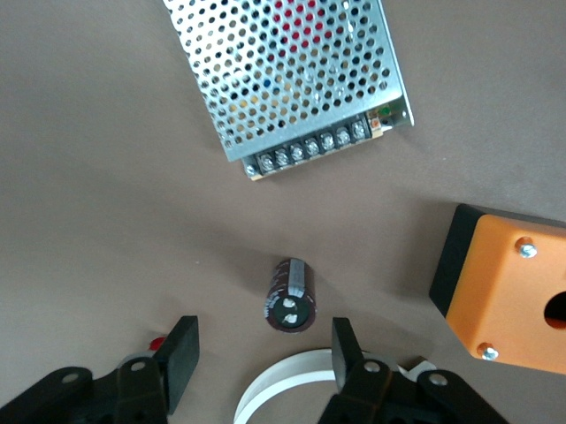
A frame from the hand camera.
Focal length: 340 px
the capacitor at column 289, row 311 aperture needed = 2.6 cm
depth to the capacitor at column 289, row 311 = 19.1 cm
